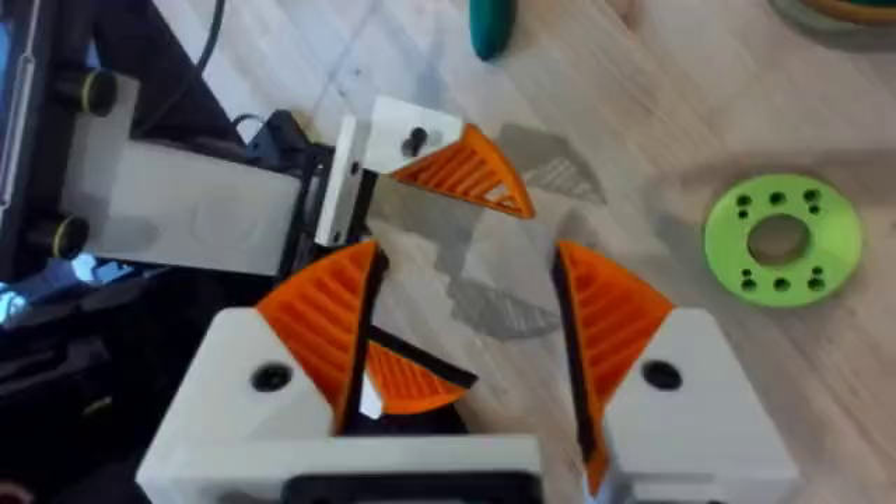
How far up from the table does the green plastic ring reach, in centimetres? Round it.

2cm

